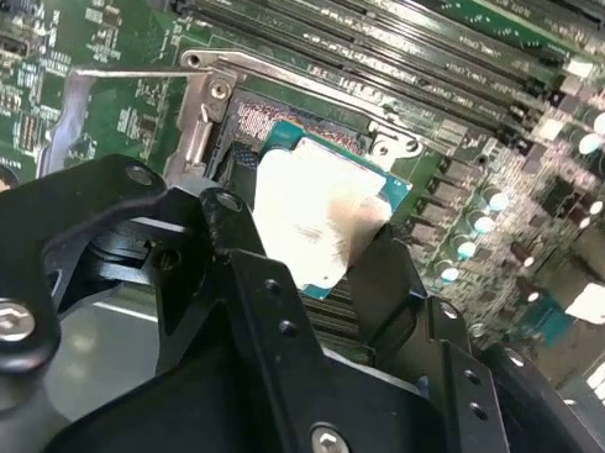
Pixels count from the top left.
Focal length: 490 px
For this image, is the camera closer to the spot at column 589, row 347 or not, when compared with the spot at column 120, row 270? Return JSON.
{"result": false}

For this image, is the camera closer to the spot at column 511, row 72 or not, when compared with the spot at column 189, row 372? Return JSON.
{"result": false}

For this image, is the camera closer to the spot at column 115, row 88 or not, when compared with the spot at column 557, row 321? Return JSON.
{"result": true}

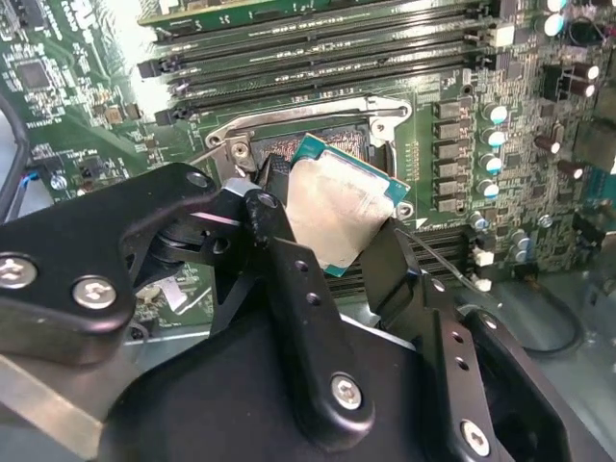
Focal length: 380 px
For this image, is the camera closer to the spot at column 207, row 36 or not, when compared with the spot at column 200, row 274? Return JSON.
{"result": true}

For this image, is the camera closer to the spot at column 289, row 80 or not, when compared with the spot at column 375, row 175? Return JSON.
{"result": false}

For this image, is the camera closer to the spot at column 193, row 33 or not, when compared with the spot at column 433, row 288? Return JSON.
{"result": false}

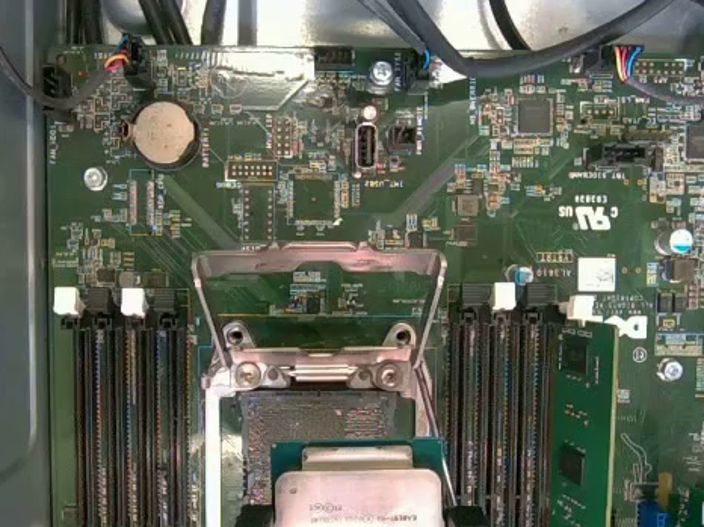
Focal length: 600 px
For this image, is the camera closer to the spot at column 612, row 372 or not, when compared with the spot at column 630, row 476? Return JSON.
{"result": true}

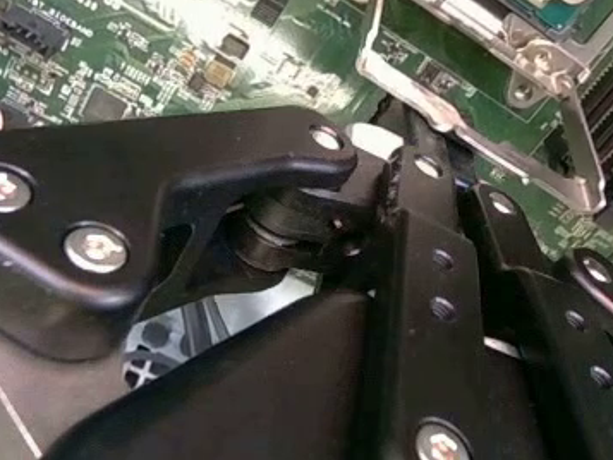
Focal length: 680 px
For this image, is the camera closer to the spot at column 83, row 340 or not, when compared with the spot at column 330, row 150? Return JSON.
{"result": true}

